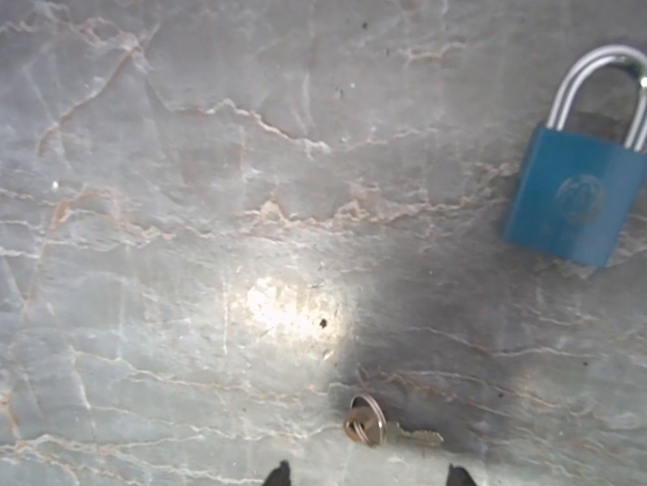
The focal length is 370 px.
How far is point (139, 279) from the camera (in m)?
0.118
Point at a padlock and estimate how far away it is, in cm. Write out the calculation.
Pixel: (581, 173)
Endpoints: (535, 131), (645, 172)
Apparent span = sqrt((645 - 535)^2 + (172 - 131)^2) = 117 px
Real span: about 2.4 cm
Distance from the camera = focal length * real span / apparent span = 370 * 2.4 / 117 = 7.6 cm
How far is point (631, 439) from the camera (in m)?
0.104
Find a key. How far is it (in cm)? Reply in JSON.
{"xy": [367, 425], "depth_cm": 11.6}
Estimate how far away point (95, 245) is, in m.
0.118
